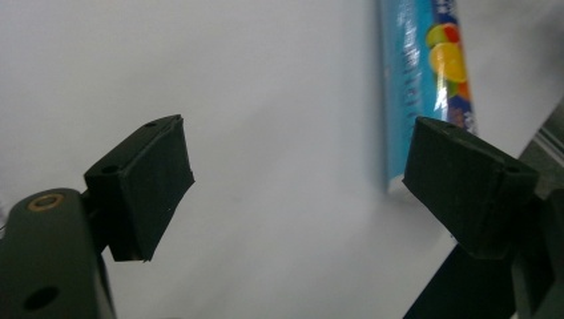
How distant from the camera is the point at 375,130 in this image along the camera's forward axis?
0.243 m

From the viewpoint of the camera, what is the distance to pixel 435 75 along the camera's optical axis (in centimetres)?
19.7

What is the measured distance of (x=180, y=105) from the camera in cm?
21.6

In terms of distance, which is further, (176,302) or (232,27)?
(232,27)

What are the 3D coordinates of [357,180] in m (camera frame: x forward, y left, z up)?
(0.223, -0.058, -0.016)

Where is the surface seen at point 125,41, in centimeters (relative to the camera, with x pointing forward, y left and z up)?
(22.5, 12.3, 9.3)

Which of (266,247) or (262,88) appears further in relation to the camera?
(262,88)

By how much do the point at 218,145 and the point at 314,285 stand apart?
0.117 m

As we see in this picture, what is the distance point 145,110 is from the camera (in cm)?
20.9

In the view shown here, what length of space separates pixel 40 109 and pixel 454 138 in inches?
9.57

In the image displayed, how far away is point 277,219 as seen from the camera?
0.201m

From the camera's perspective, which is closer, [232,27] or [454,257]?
[454,257]

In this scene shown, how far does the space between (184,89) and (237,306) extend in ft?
0.519

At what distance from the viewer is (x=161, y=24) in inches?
9.34

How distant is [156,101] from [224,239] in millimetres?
113

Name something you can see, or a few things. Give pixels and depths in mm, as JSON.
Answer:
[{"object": "roll", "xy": [415, 80], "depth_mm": 203}]

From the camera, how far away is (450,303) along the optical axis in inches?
8.06

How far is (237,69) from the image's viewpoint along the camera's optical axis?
9.30 inches
